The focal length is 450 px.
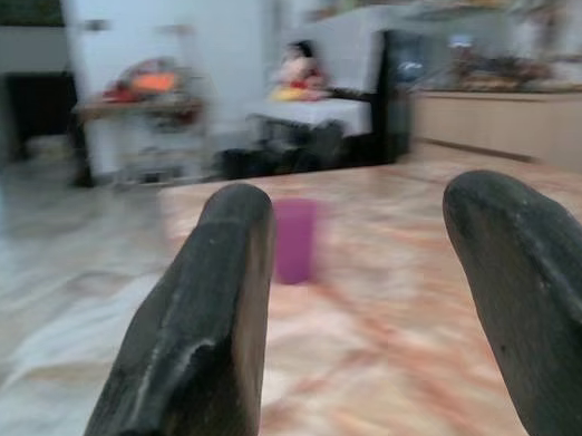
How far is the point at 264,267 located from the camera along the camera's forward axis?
8.3 cm

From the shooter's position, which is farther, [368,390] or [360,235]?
[360,235]

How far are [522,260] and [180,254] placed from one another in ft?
0.177

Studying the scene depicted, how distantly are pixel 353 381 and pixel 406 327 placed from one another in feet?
0.315

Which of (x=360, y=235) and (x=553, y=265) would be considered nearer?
(x=553, y=265)

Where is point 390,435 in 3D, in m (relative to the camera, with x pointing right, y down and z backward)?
(0.066, 0.145, -0.294)

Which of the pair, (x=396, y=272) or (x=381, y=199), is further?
(x=381, y=199)

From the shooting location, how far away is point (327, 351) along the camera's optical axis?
1.261 feet

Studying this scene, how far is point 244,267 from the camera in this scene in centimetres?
6.6

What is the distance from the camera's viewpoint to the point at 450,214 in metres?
0.103

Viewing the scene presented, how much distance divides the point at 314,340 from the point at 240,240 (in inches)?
13.70

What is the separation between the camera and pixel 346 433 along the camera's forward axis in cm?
29.7

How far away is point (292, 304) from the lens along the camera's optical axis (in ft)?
1.523

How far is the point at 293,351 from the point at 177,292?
0.340m

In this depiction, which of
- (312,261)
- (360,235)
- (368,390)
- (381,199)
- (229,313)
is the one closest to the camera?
(229,313)

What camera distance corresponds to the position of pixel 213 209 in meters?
0.084

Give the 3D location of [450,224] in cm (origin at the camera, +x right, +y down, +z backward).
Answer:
(3.8, 0.2, -10.5)

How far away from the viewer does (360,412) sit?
0.316 meters

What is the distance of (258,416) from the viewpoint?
78 millimetres

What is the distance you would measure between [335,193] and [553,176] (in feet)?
1.896

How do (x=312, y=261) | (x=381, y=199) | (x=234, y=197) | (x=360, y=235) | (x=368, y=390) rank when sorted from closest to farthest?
(x=234, y=197) → (x=368, y=390) → (x=312, y=261) → (x=360, y=235) → (x=381, y=199)

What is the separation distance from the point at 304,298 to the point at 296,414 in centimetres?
16.9

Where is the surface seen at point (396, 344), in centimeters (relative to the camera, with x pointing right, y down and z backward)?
(9.3, 11.2, -39.2)
